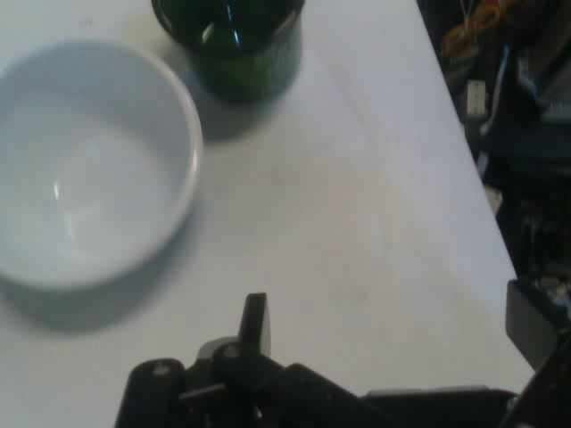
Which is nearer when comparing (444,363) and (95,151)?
(444,363)

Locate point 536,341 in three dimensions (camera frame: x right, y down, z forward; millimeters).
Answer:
(67, 35, 147)

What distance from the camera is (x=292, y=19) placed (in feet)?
0.98

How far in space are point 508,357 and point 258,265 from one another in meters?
0.16

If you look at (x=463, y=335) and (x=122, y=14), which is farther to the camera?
(x=122, y=14)

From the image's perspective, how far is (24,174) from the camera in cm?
34.8

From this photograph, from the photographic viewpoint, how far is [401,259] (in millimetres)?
341

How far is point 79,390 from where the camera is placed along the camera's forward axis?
1.084 ft

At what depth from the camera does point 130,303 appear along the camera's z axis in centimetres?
34.3

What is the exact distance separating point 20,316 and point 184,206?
0.14 meters

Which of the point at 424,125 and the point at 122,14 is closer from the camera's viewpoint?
the point at 424,125

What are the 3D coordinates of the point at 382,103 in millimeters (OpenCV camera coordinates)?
(66, -76, 372)

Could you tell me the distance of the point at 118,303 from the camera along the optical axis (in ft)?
1.13

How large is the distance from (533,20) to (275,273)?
40.6 cm

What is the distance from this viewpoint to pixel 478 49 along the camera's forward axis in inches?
24.15

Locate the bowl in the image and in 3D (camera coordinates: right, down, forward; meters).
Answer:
(89, 160), at (-0.131, -0.036, 0.364)

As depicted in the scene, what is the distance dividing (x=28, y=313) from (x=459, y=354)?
267 mm

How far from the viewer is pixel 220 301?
0.34m
